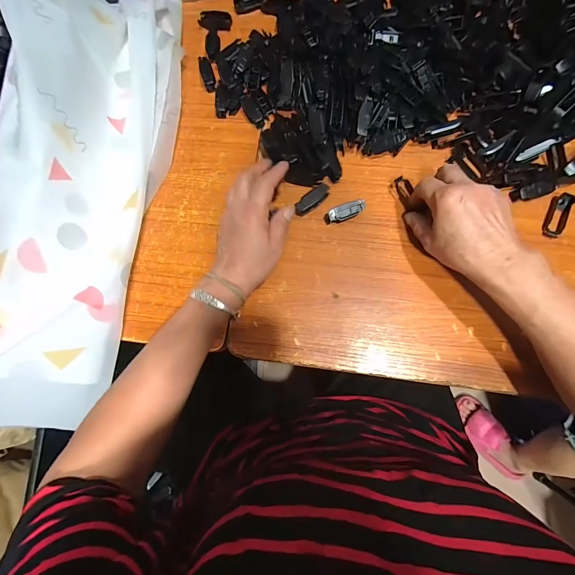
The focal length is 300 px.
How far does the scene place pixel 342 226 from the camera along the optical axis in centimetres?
37.9

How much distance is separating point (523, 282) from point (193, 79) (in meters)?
0.484

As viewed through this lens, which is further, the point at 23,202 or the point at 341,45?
the point at 341,45

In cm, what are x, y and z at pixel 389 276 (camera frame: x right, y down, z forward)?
(12.3, -1.3, 36.5)

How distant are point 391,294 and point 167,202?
0.312 metres

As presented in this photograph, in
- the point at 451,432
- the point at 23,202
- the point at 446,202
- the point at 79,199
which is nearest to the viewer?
the point at 446,202

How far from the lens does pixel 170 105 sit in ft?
1.351

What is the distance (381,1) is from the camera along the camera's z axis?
1.370 feet

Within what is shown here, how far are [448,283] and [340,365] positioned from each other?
0.530 feet

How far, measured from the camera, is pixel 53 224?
34.0 centimetres

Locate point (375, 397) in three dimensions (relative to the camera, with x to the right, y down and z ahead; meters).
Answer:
(0.125, 0.158, 0.430)

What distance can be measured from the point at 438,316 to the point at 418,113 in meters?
0.248

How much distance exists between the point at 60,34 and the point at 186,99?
14.5 cm

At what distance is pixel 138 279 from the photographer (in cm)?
38.1

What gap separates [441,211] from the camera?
0.297 meters

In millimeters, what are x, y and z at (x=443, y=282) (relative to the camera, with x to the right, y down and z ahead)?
(185, -6, 358)

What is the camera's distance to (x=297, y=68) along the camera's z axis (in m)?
0.370

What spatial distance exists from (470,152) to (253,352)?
1.214 ft

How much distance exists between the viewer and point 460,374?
333 millimetres

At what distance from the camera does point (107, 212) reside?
0.394 meters

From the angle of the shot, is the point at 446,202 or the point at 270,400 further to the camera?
the point at 270,400

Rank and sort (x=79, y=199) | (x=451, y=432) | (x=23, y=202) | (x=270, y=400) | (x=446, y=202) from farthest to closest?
(x=270, y=400) → (x=451, y=432) → (x=79, y=199) → (x=23, y=202) → (x=446, y=202)
